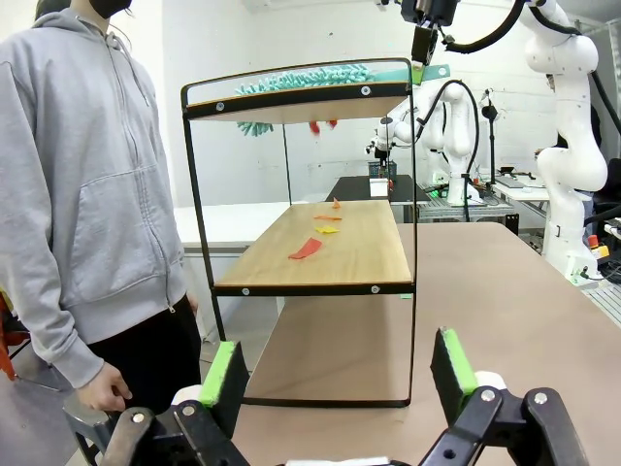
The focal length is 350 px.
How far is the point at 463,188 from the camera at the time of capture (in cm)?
195.7

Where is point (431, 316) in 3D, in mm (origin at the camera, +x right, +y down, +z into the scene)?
(198, 129, 547)

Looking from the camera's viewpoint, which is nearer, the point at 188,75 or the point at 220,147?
the point at 188,75

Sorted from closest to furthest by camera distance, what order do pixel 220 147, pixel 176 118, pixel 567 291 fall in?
pixel 567 291
pixel 176 118
pixel 220 147

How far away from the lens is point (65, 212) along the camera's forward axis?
0.435 meters

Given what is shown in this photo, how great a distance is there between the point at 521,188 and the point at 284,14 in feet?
9.191

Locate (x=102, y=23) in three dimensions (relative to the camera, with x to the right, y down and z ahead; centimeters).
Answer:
(-39.6, -40.7, 49.3)

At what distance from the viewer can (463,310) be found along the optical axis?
0.557 metres

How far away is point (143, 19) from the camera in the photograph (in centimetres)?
153.9

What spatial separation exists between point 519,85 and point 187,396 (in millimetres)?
4048

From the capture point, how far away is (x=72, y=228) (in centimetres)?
45.1

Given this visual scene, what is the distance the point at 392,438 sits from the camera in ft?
1.050

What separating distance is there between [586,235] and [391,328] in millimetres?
880

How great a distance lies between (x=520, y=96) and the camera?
10.029ft

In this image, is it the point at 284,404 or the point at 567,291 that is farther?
the point at 567,291

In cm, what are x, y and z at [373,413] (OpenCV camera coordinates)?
(7.0, 19.7, 36.1)

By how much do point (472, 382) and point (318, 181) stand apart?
3.527m

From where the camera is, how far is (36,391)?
1.464 meters

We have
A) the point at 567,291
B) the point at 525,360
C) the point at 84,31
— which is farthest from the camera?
the point at 567,291

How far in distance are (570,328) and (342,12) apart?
357.4 centimetres

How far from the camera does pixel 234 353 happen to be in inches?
4.88

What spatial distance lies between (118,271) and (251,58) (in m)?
3.297

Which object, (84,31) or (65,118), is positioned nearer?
(65,118)
